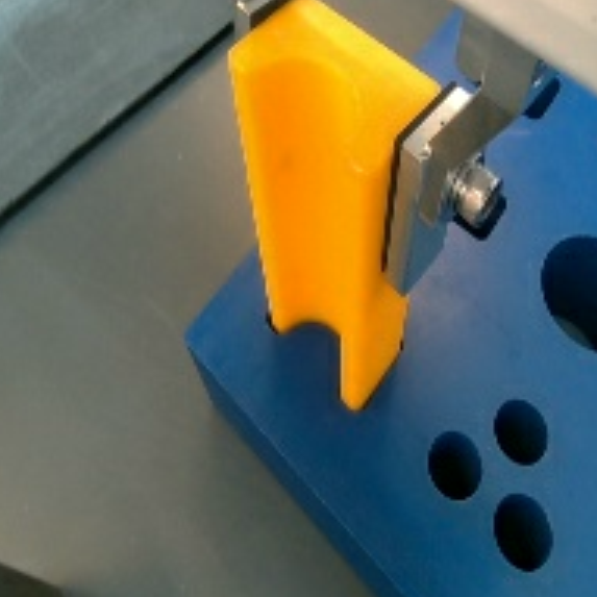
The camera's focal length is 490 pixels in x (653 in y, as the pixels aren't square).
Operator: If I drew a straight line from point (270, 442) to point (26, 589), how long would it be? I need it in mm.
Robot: 103 millimetres
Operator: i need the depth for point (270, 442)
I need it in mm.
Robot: 185 millimetres
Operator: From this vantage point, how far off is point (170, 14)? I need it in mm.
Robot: 343 millimetres
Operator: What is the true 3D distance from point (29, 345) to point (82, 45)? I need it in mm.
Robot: 152 millimetres
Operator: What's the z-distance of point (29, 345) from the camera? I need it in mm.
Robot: 271 millimetres
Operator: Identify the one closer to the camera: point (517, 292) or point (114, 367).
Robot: Point (517, 292)
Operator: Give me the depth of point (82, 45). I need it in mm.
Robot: 321 millimetres
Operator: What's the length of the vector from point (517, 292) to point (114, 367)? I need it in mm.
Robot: 200 millimetres
